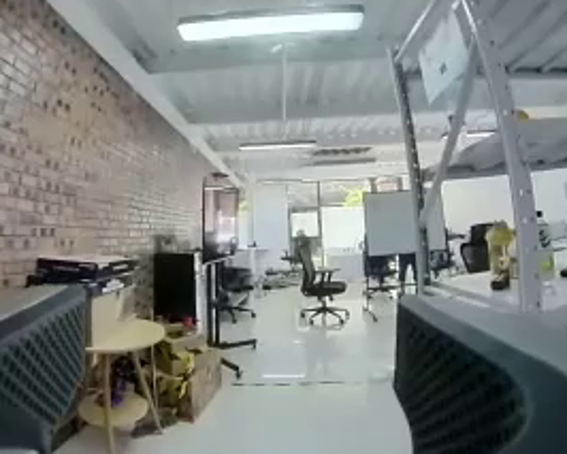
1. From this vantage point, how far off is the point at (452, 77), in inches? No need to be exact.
35in.
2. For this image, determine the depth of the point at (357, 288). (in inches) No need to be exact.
189in.
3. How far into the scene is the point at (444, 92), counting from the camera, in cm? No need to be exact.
97cm.
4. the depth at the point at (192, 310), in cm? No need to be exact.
281cm.
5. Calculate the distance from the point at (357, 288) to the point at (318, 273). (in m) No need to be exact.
0.80m.
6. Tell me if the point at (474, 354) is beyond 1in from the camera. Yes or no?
Yes.
